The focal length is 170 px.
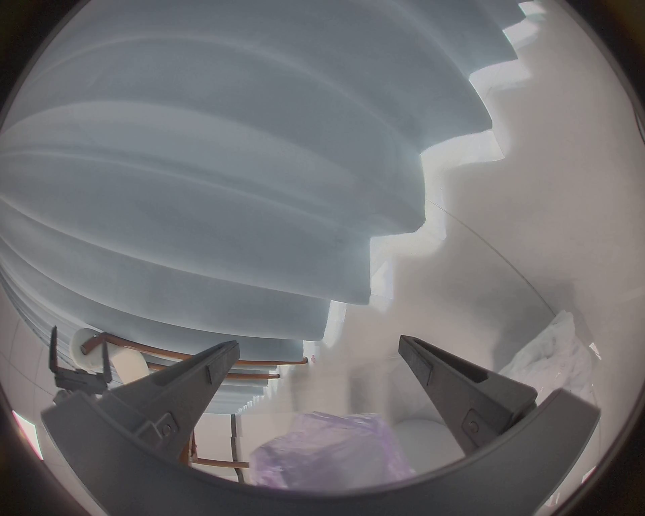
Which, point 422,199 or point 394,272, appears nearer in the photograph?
point 422,199

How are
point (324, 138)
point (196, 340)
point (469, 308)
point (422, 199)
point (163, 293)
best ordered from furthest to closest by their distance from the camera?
point (196, 340)
point (163, 293)
point (422, 199)
point (469, 308)
point (324, 138)

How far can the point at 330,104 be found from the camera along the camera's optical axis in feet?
0.52

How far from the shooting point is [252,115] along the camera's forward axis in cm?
12.0

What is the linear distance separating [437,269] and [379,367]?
8.48 inches

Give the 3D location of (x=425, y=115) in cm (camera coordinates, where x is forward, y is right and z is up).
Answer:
(20.0, 16.4, 22.7)

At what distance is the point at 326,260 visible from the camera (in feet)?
0.93

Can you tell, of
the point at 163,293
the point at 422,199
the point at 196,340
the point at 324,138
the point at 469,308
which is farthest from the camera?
the point at 196,340

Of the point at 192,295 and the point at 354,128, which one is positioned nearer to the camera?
the point at 354,128

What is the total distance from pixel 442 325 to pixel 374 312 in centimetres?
14.8

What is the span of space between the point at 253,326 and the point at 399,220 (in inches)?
14.77

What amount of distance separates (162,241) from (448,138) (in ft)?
1.52

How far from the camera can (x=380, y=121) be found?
0.650ft

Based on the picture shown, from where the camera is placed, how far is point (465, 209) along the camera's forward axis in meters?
0.21

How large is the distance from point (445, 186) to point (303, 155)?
24.7 cm

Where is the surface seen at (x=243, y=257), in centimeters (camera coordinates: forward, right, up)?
(22.2, -10.6, 0.1)

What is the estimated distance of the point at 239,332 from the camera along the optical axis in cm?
35.8

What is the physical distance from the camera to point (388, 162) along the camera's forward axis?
199 mm

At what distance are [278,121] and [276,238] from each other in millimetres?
156

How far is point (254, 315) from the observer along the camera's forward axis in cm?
37.3

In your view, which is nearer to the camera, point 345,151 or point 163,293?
point 345,151

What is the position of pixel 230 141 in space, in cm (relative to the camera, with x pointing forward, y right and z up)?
(14.2, -9.3, 11.8)

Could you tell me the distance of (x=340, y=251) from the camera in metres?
0.30
